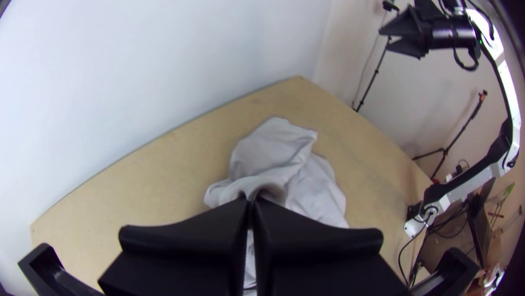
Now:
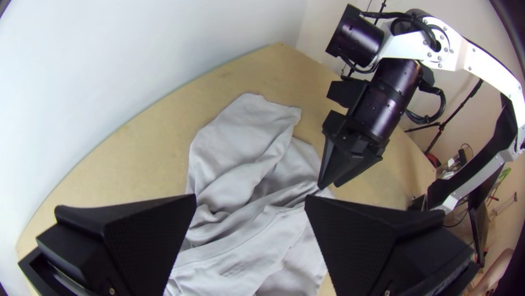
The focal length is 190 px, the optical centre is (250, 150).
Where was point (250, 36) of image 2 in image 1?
[275, 69]
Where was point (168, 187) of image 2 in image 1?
[211, 183]
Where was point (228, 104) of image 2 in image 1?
[259, 124]
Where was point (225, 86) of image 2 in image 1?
[257, 110]
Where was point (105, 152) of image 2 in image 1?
[151, 152]
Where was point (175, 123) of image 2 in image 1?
[217, 135]
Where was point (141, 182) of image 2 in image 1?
[187, 178]
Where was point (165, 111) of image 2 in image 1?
[207, 125]
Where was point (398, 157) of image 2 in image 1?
[398, 172]
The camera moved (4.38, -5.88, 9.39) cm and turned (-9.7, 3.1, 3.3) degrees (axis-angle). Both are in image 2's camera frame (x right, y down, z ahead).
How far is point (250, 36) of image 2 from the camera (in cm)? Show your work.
Match in image 1: (275, 69)
Lens distortion: too large to triangulate
Depth: about 56.7 cm
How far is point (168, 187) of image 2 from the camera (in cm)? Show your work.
Match in image 1: (211, 183)
Lens distortion: too large to triangulate
Depth: about 32.3 cm
